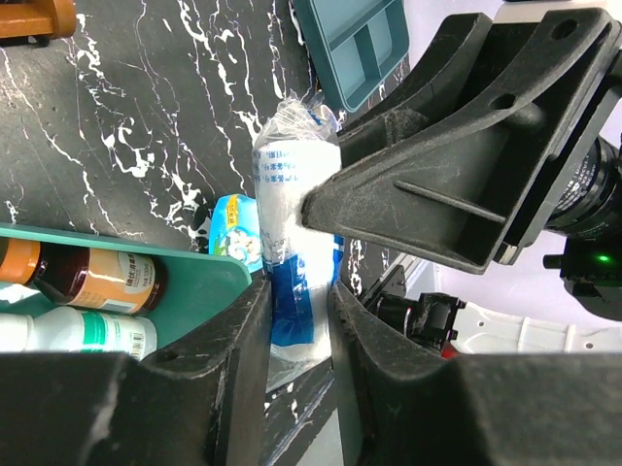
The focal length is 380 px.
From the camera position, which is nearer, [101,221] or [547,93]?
[547,93]

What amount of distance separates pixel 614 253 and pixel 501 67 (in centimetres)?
14.3

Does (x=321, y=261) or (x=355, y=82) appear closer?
(x=321, y=261)

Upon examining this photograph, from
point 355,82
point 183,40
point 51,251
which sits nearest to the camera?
point 51,251

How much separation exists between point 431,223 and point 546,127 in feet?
0.17

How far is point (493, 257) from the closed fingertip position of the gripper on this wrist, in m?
0.08

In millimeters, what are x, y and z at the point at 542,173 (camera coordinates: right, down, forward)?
(97, -25, 153)

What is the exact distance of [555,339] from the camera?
0.45m

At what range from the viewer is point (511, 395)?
3.1cm

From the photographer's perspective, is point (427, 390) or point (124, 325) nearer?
point (427, 390)

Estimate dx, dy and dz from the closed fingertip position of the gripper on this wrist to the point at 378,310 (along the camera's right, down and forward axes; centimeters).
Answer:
(12.3, 10.2, 46.9)

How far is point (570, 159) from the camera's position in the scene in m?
0.15

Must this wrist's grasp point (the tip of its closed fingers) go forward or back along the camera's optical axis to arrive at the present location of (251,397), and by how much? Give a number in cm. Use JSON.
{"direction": "back", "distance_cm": 5.5}

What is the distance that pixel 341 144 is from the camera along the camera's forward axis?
0.497 ft

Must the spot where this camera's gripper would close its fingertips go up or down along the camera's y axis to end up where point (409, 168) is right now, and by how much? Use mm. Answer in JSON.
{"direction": "up", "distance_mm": 43}

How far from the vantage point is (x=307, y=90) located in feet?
1.47

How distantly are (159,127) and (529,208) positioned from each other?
27.1 centimetres

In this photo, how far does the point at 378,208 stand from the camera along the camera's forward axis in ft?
0.45

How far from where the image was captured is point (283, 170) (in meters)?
0.12

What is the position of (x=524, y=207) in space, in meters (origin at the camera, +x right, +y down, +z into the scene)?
(0.091, -0.012, 0.156)

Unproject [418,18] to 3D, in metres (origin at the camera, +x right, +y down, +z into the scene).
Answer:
(0.196, -0.372, 0.647)

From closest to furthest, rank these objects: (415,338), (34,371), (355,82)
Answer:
(34,371) → (355,82) → (415,338)

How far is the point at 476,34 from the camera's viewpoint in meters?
0.16

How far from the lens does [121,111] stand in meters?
0.28

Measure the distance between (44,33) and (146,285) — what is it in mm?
165

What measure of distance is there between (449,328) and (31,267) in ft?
1.63

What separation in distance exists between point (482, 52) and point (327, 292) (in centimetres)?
12.8
